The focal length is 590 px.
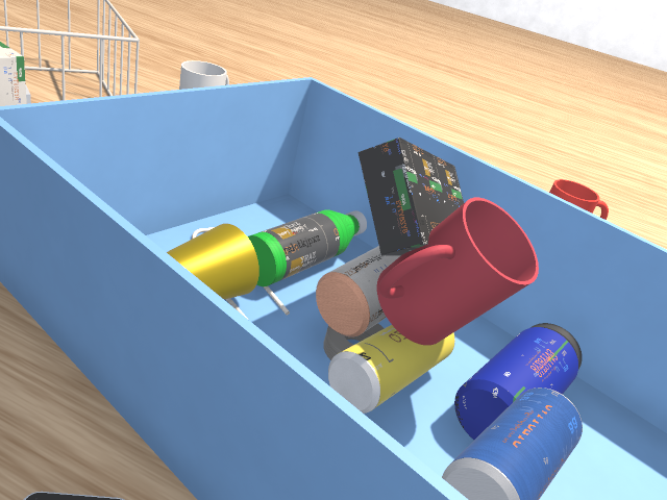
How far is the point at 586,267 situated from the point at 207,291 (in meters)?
0.410

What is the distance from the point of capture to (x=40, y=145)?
521 mm

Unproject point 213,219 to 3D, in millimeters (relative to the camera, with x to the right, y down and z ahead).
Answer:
(-151, -38, 733)

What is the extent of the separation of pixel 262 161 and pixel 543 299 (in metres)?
0.382

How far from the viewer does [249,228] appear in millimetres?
734

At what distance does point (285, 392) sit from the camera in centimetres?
31.2

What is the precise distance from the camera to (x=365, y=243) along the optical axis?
76.7 cm

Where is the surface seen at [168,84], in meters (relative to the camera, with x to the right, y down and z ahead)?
(-0.314, -0.314, 1.113)

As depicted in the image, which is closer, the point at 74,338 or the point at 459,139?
the point at 74,338

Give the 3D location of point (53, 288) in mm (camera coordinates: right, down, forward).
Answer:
(-228, 31, 478)

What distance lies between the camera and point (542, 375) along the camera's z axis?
1.681 feet

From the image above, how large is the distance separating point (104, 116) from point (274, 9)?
1.536 m

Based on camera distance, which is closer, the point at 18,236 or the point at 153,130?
the point at 18,236

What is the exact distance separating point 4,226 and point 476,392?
431 mm

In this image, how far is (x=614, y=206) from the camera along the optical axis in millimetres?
1093

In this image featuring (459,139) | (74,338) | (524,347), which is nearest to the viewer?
(74,338)

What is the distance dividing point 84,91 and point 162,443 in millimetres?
764

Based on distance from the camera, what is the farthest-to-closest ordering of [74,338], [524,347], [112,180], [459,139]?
1. [459,139]
2. [112,180]
3. [524,347]
4. [74,338]

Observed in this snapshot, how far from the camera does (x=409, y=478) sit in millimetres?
269

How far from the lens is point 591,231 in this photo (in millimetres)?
575

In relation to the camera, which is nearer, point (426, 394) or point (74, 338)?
point (74, 338)

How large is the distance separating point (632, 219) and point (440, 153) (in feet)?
1.908

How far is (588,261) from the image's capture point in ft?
1.920
